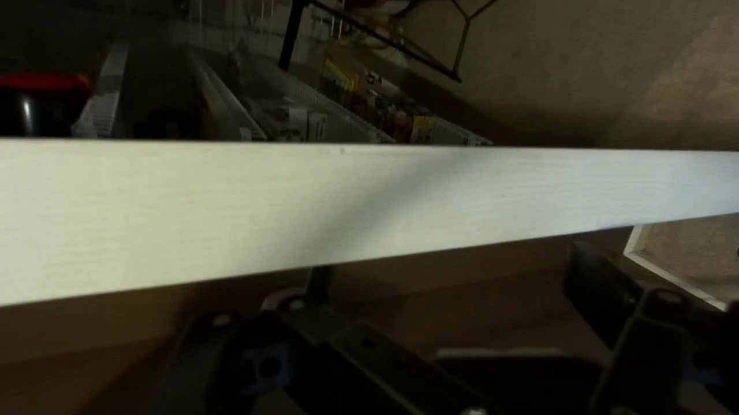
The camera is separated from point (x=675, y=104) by 1.31 m.
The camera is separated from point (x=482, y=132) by 2.07 m.
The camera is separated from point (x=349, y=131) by 1.09 m.
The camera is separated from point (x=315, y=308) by 0.11 m.
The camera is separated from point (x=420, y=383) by 0.08 m.
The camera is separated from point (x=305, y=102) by 1.28 m.
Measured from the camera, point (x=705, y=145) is 1.25 m away.
